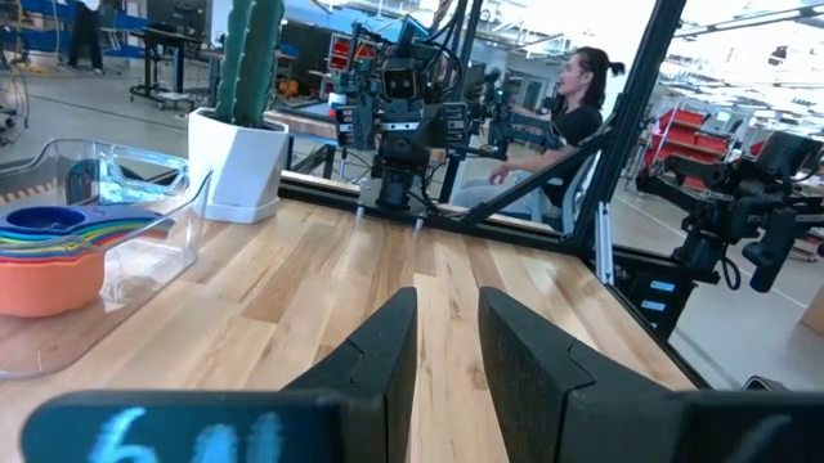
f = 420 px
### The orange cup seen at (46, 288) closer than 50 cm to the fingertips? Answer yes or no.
yes

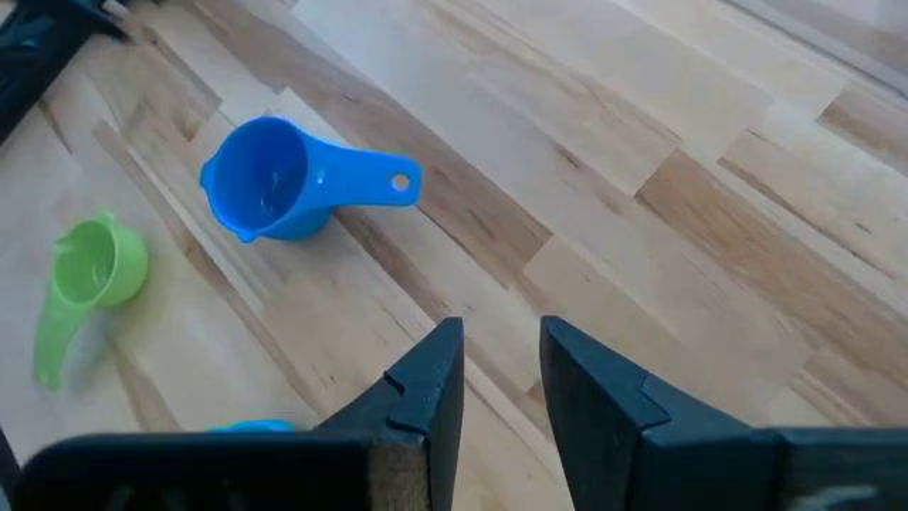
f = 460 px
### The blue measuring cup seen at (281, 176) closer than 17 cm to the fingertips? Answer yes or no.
no

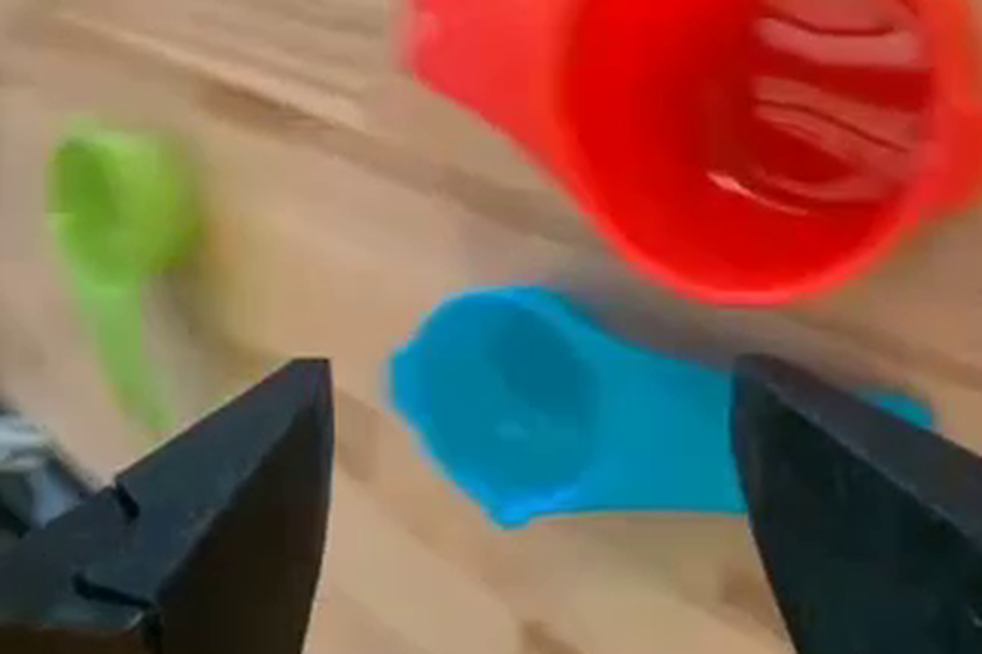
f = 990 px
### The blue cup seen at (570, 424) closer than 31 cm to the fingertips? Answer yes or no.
yes

